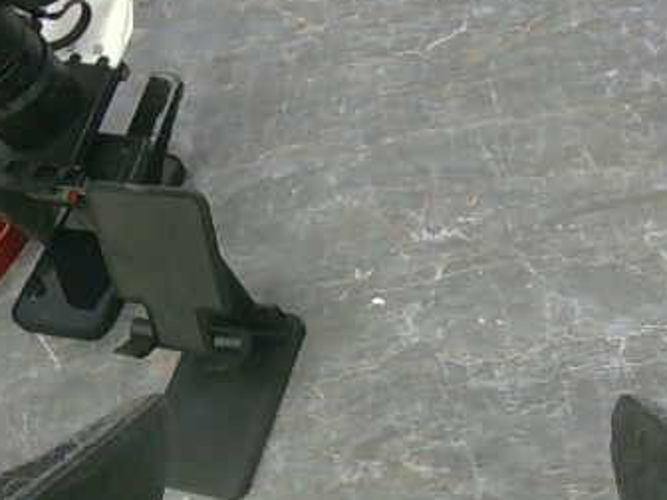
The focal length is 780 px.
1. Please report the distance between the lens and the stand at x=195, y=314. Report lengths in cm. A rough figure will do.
Roughly 40 cm.
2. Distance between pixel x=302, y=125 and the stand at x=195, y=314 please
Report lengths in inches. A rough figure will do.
Estimated: 9 in.
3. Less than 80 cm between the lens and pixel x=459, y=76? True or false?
True
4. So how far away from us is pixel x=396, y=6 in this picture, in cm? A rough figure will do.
62 cm from the camera.
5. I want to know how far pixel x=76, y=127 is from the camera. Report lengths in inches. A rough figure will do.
The depth is 18 in.
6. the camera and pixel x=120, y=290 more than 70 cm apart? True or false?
False
